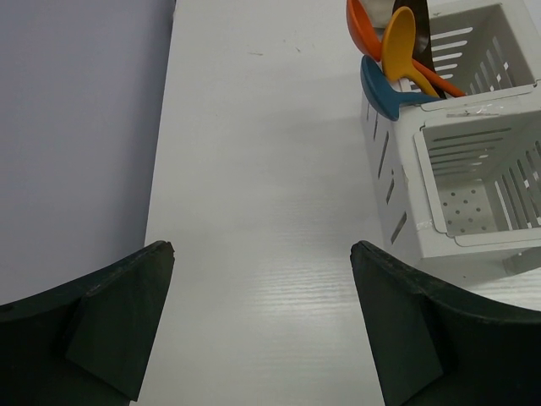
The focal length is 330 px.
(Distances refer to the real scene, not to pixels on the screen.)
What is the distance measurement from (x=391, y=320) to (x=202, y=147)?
0.339 m

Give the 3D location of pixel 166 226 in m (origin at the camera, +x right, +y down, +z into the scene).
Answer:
(-0.120, 0.021, 0.371)

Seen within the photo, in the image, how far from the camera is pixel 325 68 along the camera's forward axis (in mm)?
403

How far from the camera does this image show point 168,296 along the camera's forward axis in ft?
1.123

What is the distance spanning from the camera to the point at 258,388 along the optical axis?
11.72 inches

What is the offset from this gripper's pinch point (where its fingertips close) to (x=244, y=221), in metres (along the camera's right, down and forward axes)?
(-0.024, -0.002, 0.206)

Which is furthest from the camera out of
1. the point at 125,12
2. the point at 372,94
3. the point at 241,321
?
the point at 125,12

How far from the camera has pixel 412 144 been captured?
212 mm

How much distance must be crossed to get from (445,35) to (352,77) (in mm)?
143

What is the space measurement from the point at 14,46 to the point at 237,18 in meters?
0.286

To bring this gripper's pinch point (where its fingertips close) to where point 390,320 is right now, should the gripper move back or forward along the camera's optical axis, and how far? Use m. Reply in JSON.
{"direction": "back", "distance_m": 0.050}

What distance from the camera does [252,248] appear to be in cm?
34.4

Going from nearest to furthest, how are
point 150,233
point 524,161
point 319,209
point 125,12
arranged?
point 524,161
point 319,209
point 150,233
point 125,12

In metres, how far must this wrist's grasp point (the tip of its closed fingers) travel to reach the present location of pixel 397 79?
0.154

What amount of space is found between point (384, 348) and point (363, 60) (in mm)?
149

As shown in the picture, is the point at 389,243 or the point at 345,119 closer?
the point at 389,243

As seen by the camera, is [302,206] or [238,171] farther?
[238,171]

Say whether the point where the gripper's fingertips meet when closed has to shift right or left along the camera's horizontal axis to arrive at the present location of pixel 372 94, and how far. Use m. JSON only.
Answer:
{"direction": "right", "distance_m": 0.060}

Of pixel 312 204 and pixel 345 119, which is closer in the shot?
pixel 312 204

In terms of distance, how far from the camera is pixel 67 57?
0.317 m

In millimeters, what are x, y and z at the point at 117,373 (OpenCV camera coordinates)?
(-46, 50, 98)

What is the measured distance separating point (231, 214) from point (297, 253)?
84mm

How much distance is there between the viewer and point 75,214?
316mm

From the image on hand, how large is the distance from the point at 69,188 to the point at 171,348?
0.598ft

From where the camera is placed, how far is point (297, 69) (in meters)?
0.411

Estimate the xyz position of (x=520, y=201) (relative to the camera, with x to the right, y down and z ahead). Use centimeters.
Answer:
(18.5, -0.4, 24.4)

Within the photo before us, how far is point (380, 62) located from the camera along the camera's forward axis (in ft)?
0.662
